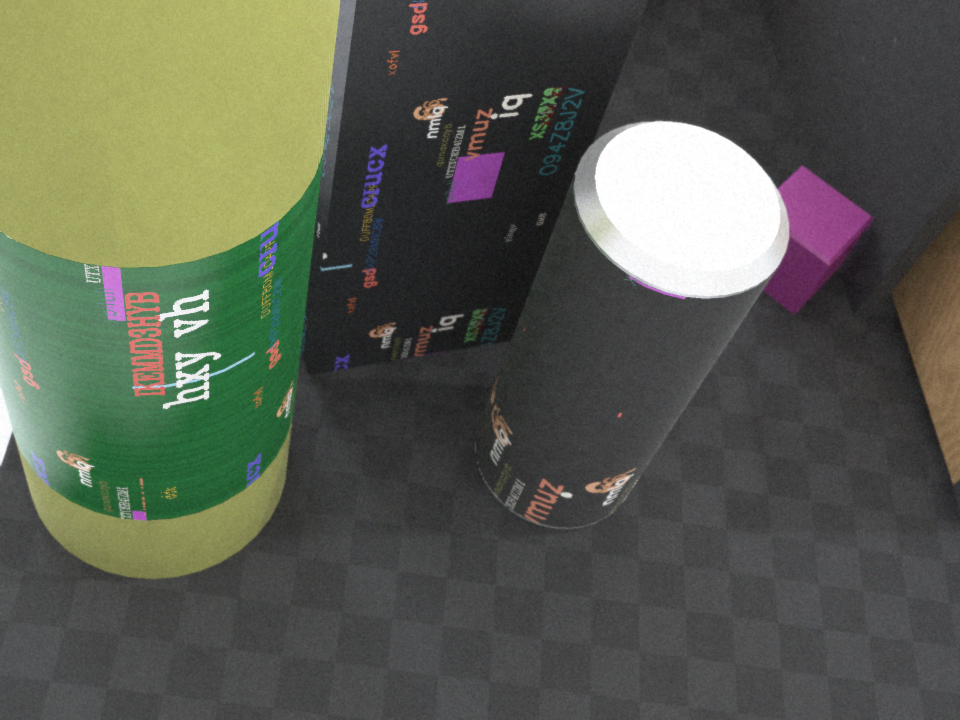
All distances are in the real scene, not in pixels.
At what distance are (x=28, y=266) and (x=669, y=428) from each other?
18.1cm

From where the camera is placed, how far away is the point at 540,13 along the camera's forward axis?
280 millimetres

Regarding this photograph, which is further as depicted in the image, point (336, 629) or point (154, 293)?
point (336, 629)

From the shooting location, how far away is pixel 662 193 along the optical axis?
10.91 inches

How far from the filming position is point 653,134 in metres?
0.287

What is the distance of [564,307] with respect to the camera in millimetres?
293

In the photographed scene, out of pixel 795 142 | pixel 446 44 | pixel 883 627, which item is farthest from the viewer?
pixel 795 142

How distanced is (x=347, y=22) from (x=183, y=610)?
17.3 centimetres

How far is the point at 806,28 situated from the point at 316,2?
34.0cm

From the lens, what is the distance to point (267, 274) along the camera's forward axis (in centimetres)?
24.3

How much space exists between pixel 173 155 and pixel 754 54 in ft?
1.235

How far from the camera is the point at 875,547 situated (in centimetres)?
39.4

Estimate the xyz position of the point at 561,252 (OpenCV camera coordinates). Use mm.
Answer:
(20, -26, 288)

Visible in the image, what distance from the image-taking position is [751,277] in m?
0.272

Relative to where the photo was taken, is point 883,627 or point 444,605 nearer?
point 444,605

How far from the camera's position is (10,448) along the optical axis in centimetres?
35.6

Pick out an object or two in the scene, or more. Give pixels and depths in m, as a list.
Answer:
- cube [813, 237]: 0.420 m

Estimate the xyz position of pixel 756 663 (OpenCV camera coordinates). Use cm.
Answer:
(8.5, 9.3, 36.4)
